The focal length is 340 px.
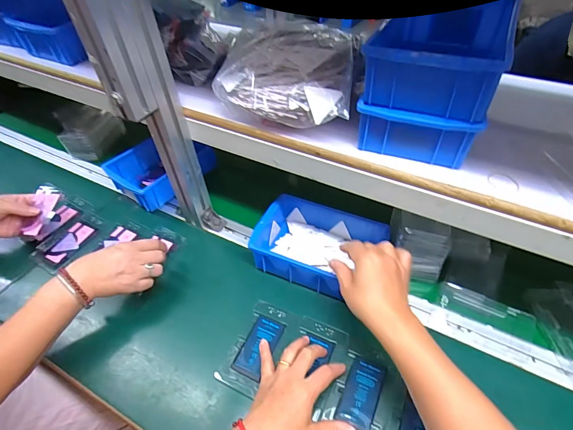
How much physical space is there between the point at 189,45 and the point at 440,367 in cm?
53.4

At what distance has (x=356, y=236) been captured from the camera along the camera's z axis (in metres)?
0.581

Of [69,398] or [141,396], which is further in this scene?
[69,398]

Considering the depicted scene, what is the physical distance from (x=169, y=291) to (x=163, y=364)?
12.2 centimetres

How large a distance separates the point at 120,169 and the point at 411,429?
26.39 inches

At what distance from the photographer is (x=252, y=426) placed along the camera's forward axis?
1.241 ft

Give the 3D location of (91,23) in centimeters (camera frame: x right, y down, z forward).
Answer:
(-20.4, -20.1, 35.7)

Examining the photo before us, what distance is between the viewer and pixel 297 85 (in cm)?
40.7

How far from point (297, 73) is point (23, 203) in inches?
21.41

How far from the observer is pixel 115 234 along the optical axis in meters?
0.633

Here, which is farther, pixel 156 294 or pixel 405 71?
pixel 156 294

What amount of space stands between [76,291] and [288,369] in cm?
30.4

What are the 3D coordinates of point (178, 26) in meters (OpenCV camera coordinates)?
(-0.156, -0.272, 0.493)

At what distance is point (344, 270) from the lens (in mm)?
437

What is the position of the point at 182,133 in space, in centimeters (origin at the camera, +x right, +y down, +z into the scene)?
(-15.9, -12.4, 51.9)

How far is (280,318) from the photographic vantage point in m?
0.514

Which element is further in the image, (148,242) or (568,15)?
(568,15)

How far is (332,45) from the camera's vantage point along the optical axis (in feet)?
1.396

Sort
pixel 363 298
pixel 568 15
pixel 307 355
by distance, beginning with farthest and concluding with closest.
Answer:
pixel 568 15, pixel 307 355, pixel 363 298

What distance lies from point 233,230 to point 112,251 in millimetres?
219

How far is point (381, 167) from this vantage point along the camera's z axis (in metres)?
0.405

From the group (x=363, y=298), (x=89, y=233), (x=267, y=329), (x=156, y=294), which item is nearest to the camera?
(x=363, y=298)

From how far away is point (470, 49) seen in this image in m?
0.462
